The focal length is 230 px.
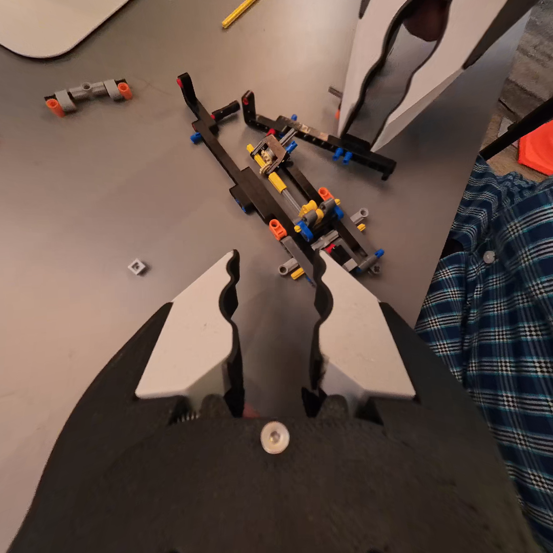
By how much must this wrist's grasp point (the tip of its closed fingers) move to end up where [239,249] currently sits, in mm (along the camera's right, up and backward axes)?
(-28, 4, -22)

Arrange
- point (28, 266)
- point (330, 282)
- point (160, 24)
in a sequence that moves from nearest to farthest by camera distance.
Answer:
point (330, 282) → point (28, 266) → point (160, 24)

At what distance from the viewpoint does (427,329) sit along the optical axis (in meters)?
0.190

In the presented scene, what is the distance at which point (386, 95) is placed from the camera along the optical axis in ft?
0.747

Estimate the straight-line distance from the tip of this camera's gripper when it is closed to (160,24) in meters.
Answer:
0.242

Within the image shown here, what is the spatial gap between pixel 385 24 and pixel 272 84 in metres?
0.102

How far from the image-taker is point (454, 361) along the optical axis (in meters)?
0.174

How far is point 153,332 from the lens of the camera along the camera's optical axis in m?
0.079

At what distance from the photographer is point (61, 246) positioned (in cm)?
15.6

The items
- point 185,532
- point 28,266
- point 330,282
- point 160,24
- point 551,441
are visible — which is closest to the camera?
point 185,532

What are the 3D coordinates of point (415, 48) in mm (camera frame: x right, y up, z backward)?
(149, 244, -248)

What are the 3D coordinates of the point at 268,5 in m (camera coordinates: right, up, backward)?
(-0.008, 0.271, -0.232)

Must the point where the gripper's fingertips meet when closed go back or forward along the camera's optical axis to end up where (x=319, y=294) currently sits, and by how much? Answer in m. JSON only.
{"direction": "back", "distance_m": 0.048}

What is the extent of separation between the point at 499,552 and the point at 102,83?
0.293 m

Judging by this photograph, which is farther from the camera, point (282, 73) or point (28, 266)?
point (282, 73)

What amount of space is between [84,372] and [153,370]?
0.117 metres

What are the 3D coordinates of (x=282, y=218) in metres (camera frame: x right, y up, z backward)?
(0.004, 0.043, -0.174)

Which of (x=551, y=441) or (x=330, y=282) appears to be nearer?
(x=330, y=282)

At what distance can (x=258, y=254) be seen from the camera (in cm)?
17.5

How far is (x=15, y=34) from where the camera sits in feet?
0.596

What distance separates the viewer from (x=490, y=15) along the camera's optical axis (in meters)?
0.124

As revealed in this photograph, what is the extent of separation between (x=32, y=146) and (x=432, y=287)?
0.331m

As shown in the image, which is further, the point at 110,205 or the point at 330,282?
the point at 110,205

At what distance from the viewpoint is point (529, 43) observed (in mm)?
1477

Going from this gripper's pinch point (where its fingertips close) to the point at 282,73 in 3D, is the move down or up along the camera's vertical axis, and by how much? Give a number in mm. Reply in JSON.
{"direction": "up", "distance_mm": 173}

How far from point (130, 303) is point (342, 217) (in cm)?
16.3

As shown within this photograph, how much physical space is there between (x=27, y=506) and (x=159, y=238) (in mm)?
165
